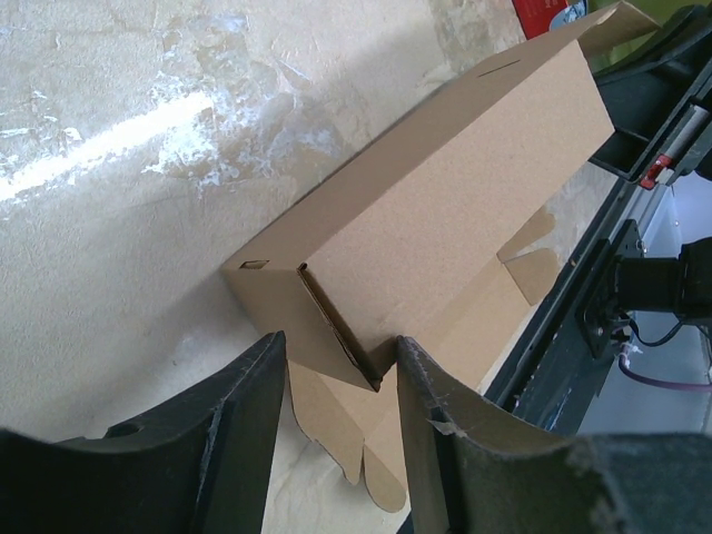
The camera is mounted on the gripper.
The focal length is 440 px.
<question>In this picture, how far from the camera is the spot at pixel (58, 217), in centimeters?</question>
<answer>It's about 16.3 cm away.</answer>
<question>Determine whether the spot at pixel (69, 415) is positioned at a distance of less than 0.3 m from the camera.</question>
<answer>Yes.</answer>
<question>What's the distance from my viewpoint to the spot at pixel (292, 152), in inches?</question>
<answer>It's 9.1 in away.</answer>
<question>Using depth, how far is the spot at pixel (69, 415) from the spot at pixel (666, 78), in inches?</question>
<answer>That's roughly 13.3 in.</answer>
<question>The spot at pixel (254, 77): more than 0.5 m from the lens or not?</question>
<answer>No.</answer>
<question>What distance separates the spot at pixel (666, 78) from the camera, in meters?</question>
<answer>The spot at pixel (666, 78) sits about 0.243 m away.</answer>
